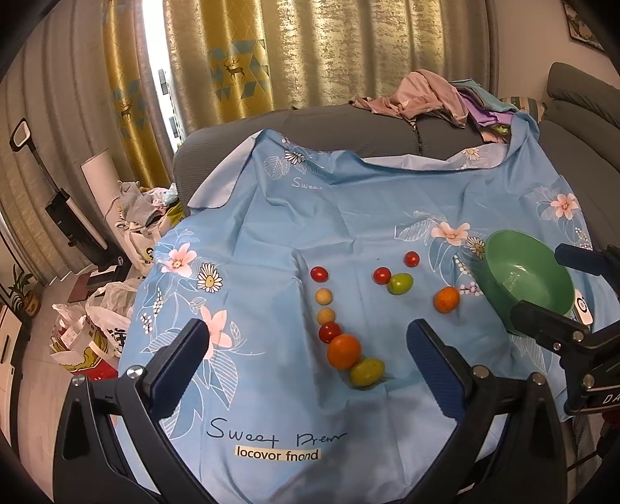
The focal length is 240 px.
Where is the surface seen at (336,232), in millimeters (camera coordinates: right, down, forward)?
(49, -38, 442)

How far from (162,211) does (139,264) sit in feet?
0.625

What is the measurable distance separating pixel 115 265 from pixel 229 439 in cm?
128.0

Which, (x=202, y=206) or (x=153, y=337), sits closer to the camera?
(x=153, y=337)

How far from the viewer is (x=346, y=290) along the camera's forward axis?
385 mm

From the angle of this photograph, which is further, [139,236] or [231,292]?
[139,236]

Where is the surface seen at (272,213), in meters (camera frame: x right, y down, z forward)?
(-0.090, -0.095, 0.557)

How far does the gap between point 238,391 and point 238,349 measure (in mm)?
67

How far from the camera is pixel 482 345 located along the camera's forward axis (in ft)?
0.793

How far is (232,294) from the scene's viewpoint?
0.389 meters

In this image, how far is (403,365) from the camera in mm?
274

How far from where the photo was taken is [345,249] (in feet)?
1.410

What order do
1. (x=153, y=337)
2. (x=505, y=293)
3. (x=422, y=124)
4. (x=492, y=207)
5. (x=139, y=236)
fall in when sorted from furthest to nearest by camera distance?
(x=422, y=124), (x=139, y=236), (x=492, y=207), (x=153, y=337), (x=505, y=293)

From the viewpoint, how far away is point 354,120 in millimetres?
623

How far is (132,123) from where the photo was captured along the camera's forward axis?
0.732 m

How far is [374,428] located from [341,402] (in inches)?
1.98

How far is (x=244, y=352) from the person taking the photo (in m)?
0.309
